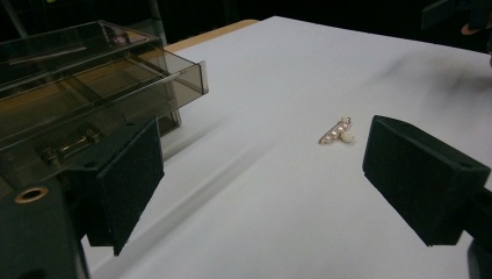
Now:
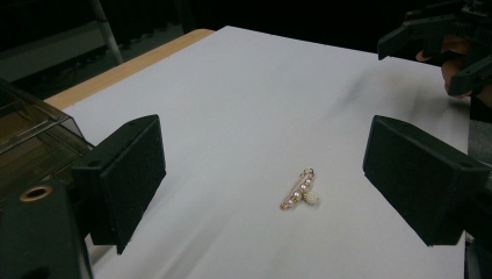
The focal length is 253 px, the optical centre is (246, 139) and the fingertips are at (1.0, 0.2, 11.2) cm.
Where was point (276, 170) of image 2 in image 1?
[316, 117]
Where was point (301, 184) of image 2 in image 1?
[338, 127]
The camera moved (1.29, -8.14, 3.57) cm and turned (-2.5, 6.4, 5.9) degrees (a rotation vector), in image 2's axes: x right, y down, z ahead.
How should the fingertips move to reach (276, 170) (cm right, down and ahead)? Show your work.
Match in image 1: (316, 117)
Lens distortion: small
Corrected for the turn = (316, 117) rotated by (2.5, -6.4, -5.9) degrees = (284, 101)
Disparity in y = 101 - 170 = -69 px
Pixels from centre = 101 - 139 = -38 px
Depth = (focal length × move down - pixels from centre × move ahead) / disparity = (253 × (-8.14) - (-38) × 3.57) / (-69) = (-2059.42 - (-135.66)) / (-69) = -1923.76 / (-69) = 27.9 cm
Right of the camera = (x - centre x) × depth / focal length = (276 - 246) × 27.9 / 253 = 3.3 cm
Down from the camera = (y - centre y) × depth / focal length = (170 - 139) × 27.9 / 253 = 3.4 cm
Offset = (right, down, depth) - fingertips = (3.3, 3.4, 27.9) - (1.0, 0.2, 11.2) = (2.3, 3.2, 16.7) cm
Would closing now pinch that exact spot? no
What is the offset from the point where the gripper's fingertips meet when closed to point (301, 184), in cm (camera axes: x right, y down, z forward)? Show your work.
Match in image 1: (338, 127)
Lens distortion: small
Corrected for the turn = (338, 127) rotated by (2.5, -6.4, -5.9) degrees = (305, 109)
Disparity in y = 109 - 184 = -75 px
Pixels from centre = 109 - 139 = -30 px
Depth = (focal length × move down - pixels from centre × move ahead) / disparity = (253 × (-8.14) - (-30) × 3.57) / (-75) = (-2059.42 - (-107.1)) / (-75) = -1952.32 / (-75) = 26.0 cm
Right of the camera = (x - centre x) × depth / focal length = (301 - 246) × 26.0 / 253 = 5.7 cm
Down from the camera = (y - centre y) × depth / focal length = (184 - 139) × 26.0 / 253 = 4.6 cm
Offset = (right, down, depth) - fingertips = (5.7, 4.6, 26.0) - (1.0, 0.2, 11.2) = (4.7, 4.4, 14.8) cm
Would closing now pinch that exact spot? no
